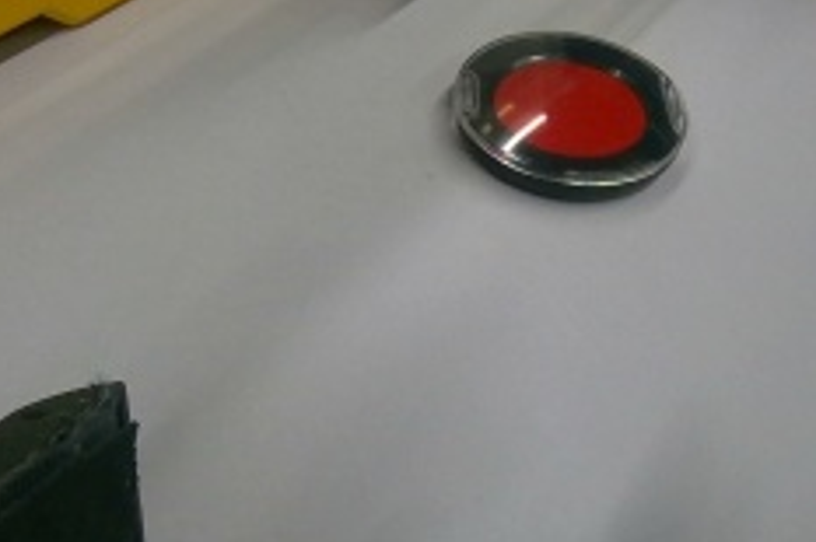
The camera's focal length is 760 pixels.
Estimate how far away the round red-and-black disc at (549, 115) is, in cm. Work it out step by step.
Actual size ≈ 6.2 cm
Opposite edges: (457, 115), (684, 115)
Apparent size = 684 - 457 = 227 px
Depth = focal length · actual size / apparent size = 760 · 6.2 / 227 = 20.8 cm
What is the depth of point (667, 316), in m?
0.172
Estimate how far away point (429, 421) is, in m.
0.153
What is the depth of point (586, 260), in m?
0.181
